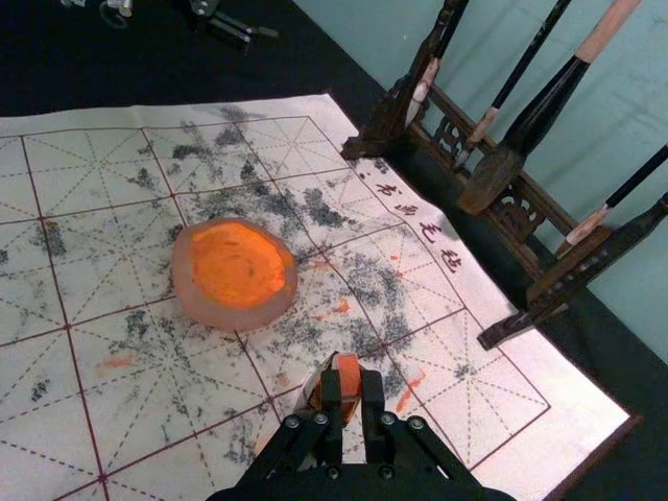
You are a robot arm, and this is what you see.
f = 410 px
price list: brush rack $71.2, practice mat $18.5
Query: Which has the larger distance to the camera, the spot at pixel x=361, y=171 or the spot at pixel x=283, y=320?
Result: The spot at pixel x=361, y=171
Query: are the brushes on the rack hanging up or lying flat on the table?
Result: they're hanging up on the rack with their bristles pointing down.
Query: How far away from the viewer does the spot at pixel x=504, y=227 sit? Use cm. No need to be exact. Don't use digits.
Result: Thirty-six centimetres
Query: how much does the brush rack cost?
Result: the brush rack costs $71.2.
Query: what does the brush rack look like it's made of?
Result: it looks like dark carved wood.
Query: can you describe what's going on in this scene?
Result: a gripper is reaching over a pale calligraphy practice mat with a red grid and lots of dark smudges. a round dish with something bright orange in it sits on the mat, and a dark carved rack with hanging brushes stands off to the right. the table is covered in something black and the wall behind is light blue-green.
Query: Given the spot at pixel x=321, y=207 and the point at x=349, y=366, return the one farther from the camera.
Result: The spot at pixel x=321, y=207
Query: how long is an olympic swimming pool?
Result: an olympic swimming pool is 50 metres long.
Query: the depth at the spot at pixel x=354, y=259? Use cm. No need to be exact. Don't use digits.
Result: Thirty-six centimetres
